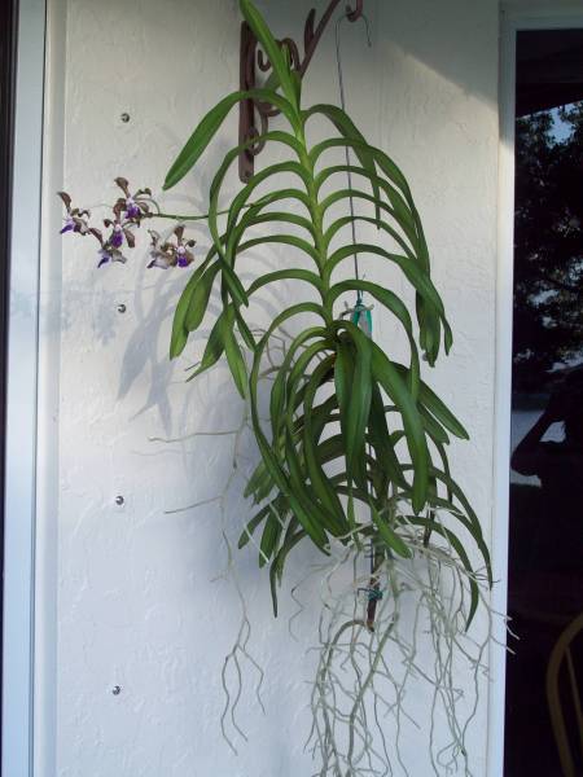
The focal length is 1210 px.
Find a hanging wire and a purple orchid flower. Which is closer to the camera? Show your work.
Hanging wire: pixel (343, 106), depth ~ 178.5 cm
Purple orchid flower: pixel (171, 250), depth ~ 154.6 cm
Depths: 154.6 < 178.5
Closer: purple orchid flower
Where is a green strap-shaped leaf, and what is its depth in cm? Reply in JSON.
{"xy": [214, 127], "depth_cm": 143.7}
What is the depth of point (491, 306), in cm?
183.6
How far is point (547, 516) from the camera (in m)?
1.90
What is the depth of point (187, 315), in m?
1.49
